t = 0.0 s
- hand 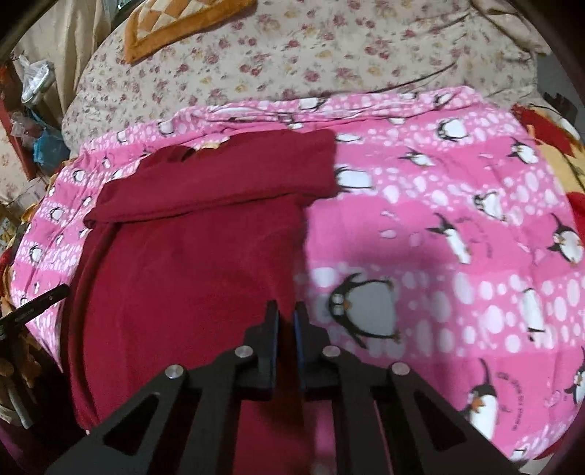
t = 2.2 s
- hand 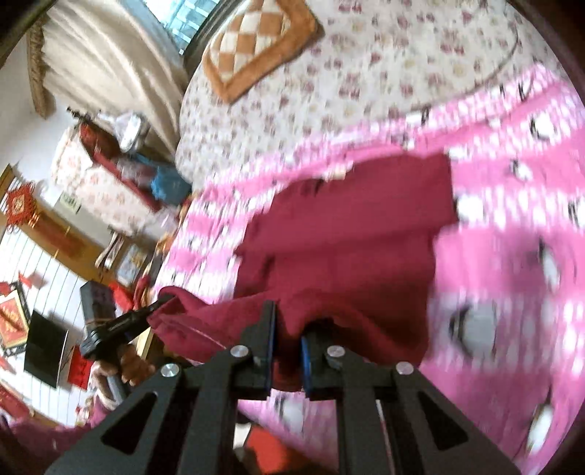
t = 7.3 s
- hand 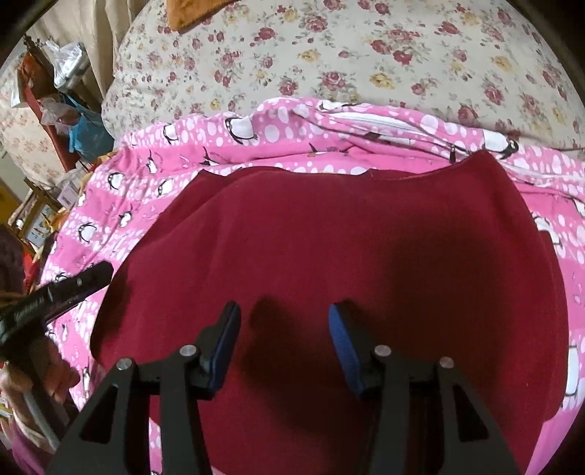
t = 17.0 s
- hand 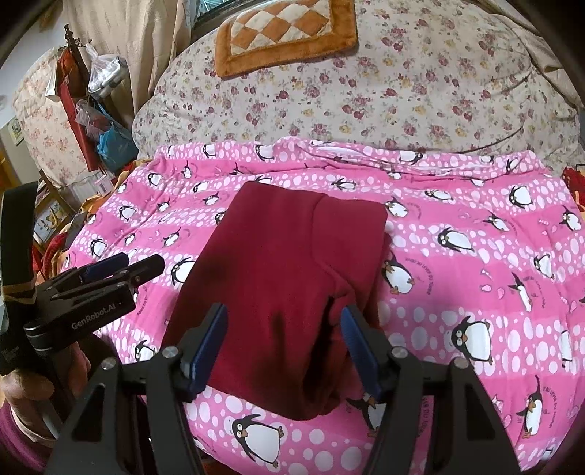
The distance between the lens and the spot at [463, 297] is 17.1 centimetres.
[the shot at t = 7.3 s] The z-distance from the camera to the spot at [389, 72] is 16.9 centimetres.
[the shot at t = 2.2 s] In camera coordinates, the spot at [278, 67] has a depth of 42.1 centimetres.
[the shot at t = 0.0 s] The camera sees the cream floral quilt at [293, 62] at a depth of 32.3 centimetres.
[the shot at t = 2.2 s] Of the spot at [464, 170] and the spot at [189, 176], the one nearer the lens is the spot at [464, 170].
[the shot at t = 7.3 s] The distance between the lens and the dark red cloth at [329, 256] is 14.2 centimetres.
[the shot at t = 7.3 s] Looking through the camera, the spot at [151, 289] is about 16.8 centimetres away.
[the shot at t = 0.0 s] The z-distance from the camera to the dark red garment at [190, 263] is 18.7 centimetres.
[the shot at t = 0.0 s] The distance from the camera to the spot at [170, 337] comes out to 15.2 centimetres.
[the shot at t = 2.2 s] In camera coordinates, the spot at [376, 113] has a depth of 35.0 centimetres.
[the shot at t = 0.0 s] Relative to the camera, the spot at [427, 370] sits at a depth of 10.4 centimetres.
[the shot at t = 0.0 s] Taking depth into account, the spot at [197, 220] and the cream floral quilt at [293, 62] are 36.7 centimetres apart.
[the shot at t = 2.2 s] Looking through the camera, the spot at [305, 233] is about 34.2 centimetres away.
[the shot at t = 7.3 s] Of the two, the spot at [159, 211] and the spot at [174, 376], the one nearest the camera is the spot at [174, 376].
